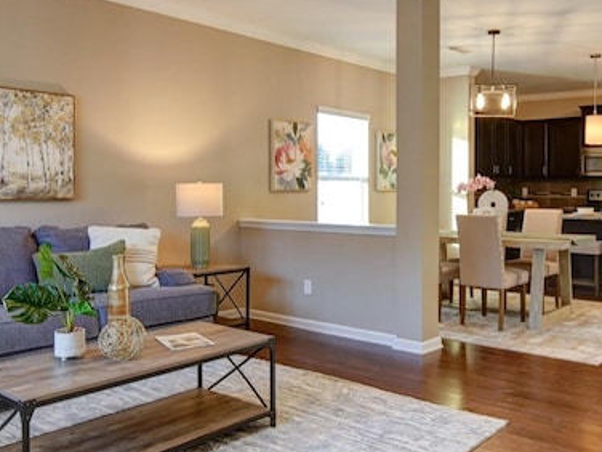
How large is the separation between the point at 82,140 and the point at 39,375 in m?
2.56

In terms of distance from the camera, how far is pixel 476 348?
4.72 m

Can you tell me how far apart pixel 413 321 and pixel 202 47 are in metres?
2.97

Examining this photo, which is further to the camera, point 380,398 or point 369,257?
point 369,257

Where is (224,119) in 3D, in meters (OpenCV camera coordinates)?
(-0.68, -0.98, 5.80)

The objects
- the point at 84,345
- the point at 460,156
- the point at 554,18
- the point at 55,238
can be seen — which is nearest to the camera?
the point at 84,345

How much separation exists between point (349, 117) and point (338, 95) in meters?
0.34

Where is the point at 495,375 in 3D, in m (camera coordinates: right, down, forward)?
(1.26, 0.96, 4.05)

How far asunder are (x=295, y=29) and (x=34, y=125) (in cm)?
265

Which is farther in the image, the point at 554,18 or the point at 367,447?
the point at 554,18

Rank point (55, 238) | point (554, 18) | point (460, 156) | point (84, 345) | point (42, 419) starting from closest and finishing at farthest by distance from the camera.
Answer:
point (84, 345), point (42, 419), point (55, 238), point (554, 18), point (460, 156)

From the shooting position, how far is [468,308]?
20.3ft

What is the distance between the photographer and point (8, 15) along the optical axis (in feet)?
14.2

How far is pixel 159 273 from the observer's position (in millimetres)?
4666

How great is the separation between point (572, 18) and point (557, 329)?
271cm

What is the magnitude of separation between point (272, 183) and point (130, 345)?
12.0 feet

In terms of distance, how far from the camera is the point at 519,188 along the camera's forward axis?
1009 cm

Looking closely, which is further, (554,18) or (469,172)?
(469,172)

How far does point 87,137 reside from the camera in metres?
4.81

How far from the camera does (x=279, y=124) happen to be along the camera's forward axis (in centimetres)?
633

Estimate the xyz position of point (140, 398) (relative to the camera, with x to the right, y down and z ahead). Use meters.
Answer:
(-0.91, 0.98, 3.75)

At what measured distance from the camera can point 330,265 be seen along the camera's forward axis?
17.3ft

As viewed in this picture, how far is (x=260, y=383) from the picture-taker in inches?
154
